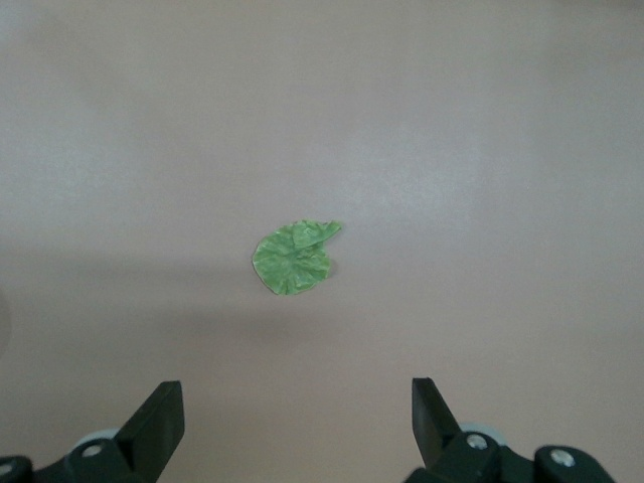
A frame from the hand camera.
pixel [205, 292] depth value - 60.6 centimetres.
depth reading for pixel [207, 240] - 60.1 centimetres.
range to pixel [490, 306] - 59.9 centimetres.
